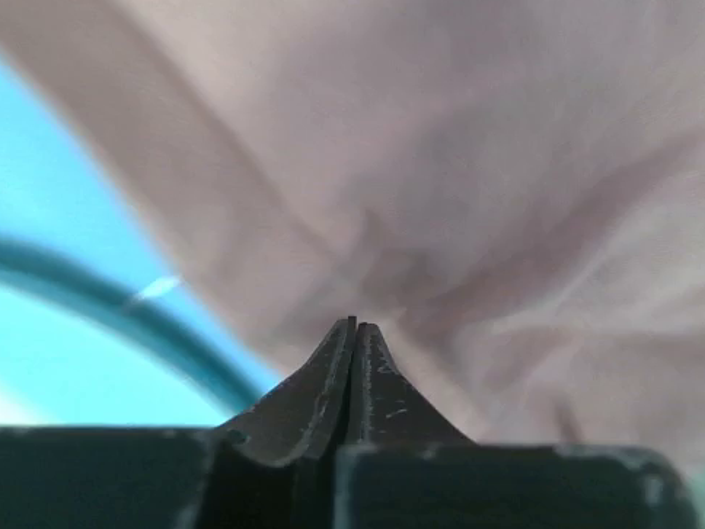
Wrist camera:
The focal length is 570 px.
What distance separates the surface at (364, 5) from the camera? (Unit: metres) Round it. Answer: 0.12 m
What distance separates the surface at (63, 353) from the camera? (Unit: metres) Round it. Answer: 0.17 m
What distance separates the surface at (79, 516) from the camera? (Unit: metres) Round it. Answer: 0.03 m
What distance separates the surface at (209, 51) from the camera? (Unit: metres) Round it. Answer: 0.13 m
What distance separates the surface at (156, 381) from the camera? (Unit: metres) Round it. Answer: 0.17 m
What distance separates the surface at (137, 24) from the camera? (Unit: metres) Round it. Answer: 0.12 m
